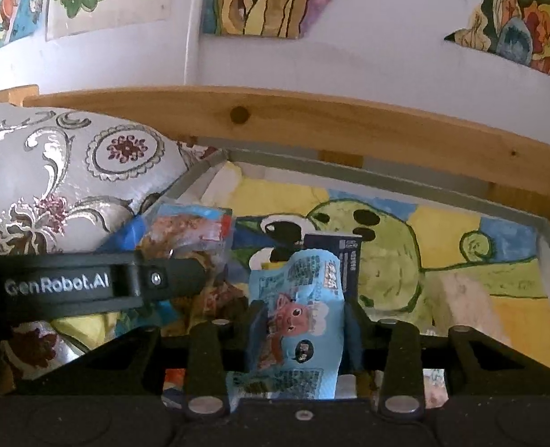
pixel of the light blue packet = column 301, row 313
the spot at column 338, row 252–the spot at column 370, row 183 distance (metres) = 0.114
